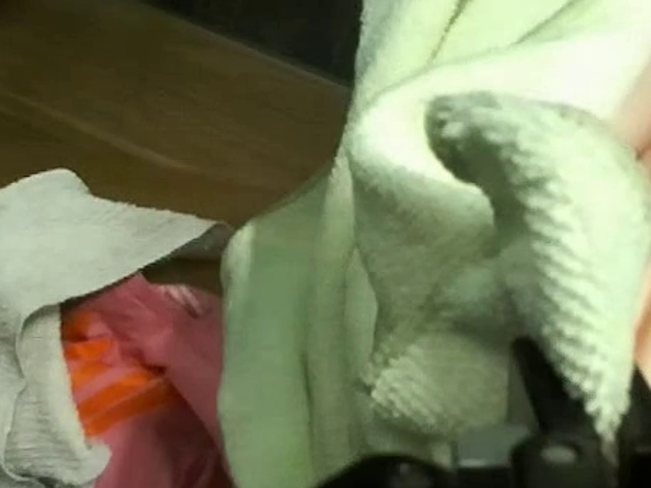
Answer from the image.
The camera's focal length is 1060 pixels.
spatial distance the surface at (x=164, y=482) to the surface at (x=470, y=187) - 44 centimeters
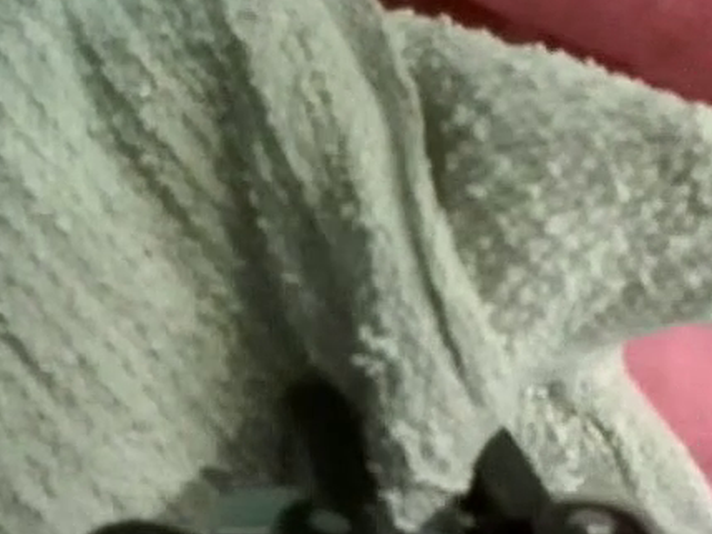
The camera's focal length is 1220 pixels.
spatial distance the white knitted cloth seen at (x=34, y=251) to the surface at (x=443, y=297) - 5 centimeters
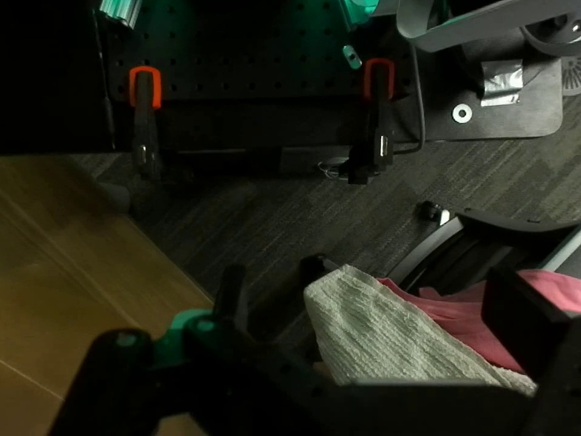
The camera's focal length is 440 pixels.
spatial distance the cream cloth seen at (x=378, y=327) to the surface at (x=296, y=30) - 29 centimeters
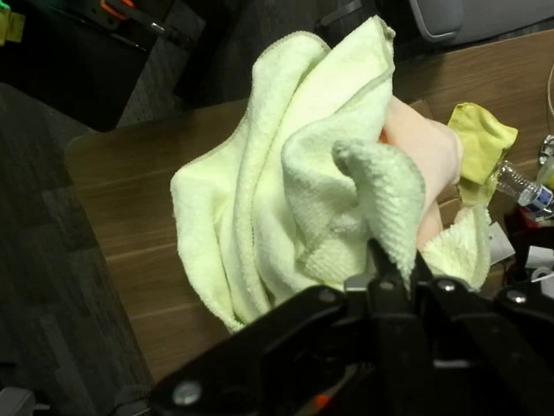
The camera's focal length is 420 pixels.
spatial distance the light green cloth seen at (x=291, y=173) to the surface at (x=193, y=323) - 99 centimeters
